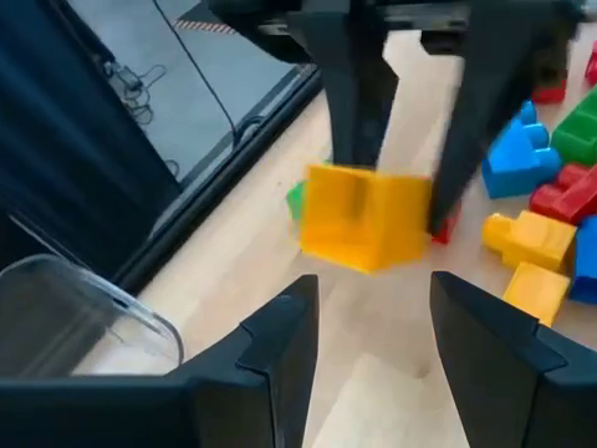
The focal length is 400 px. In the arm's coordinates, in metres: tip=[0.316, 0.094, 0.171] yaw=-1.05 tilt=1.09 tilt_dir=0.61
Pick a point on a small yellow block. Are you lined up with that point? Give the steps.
Small yellow block: at (535, 293)
Spot straight below the gripper: below the picture
Offset right in the picture ≈ 0.092 m
Offset up in the picture ≈ 0.081 m
Picture right, in the arm's axes = (cos(yaw), sin(yaw)) = (cos(-1.05), sin(-1.05)) = (0.498, -0.867)
Picture up, in the arm's axes = (-sin(yaw), cos(yaw)) = (0.867, 0.498)
Move = offset right · picture right + offset up · picture up = 0.092 · (0.498, -0.867) + 0.081 · (0.867, 0.498) = (0.116, -0.039) m
Goal = tip + move = (0.316, 0.094) + (0.116, -0.039) = (0.432, 0.055) m
Length of the move = √(0.116² + (-0.039)²) = 0.122 m
Lined up (within 0.02 m)? 0.122 ≥ 0.02, so no
